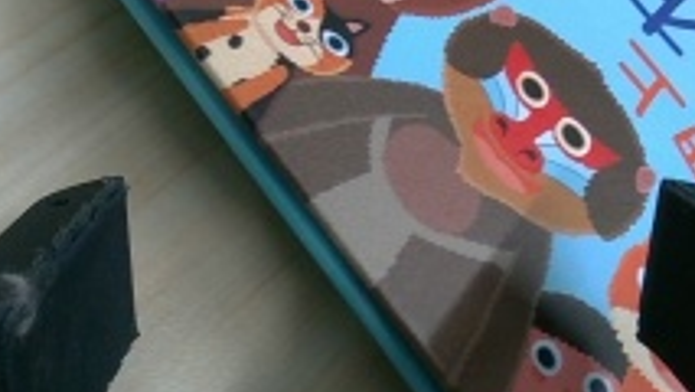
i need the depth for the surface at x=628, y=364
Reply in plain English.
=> In camera coordinates, the surface at x=628, y=364 has a depth of 11.9 centimeters.
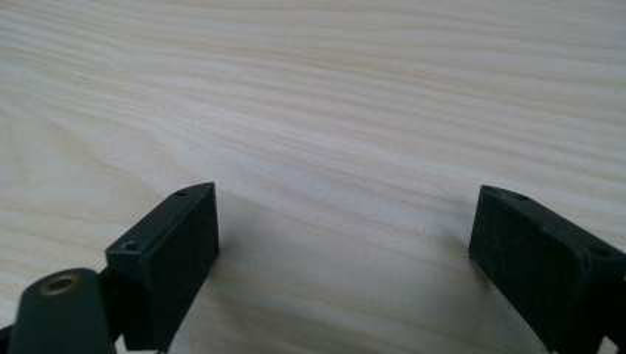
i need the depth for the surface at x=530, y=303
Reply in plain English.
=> In camera coordinates, the surface at x=530, y=303 has a depth of 6.8 centimeters.
